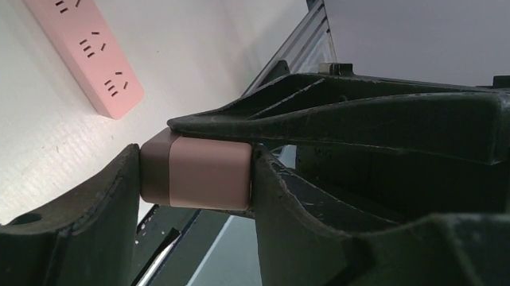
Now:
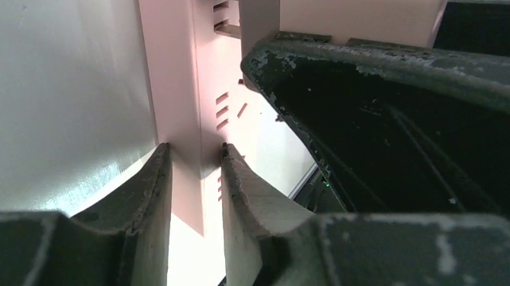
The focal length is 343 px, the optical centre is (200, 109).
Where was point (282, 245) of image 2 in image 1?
on the gripper
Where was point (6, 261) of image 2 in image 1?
on the gripper
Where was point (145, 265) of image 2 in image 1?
on the gripper
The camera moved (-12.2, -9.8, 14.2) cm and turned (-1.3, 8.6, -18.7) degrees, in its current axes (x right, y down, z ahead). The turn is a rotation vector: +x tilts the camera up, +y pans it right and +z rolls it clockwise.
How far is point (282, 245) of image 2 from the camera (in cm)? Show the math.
In image 1: it moves with the camera, so can't triangulate
Estimated depth ≈ 4.4 cm
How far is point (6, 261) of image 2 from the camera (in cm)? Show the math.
In image 1: it moves with the camera, so can't triangulate
Estimated depth ≈ 3.1 cm
